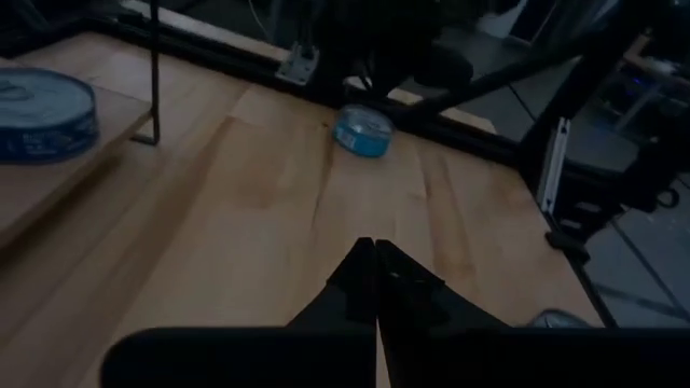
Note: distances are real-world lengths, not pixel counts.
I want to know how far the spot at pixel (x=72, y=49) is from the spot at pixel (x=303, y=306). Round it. 47 cm
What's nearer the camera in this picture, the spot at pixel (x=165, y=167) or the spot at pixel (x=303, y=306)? the spot at pixel (x=303, y=306)
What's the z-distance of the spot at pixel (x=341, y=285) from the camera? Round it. 7 cm
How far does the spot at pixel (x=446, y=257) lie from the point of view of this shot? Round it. 38 cm
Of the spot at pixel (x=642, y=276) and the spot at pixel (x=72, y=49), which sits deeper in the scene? the spot at pixel (x=642, y=276)
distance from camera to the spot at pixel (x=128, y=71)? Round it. 46 cm
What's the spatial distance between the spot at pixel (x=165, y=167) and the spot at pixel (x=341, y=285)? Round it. 33 cm
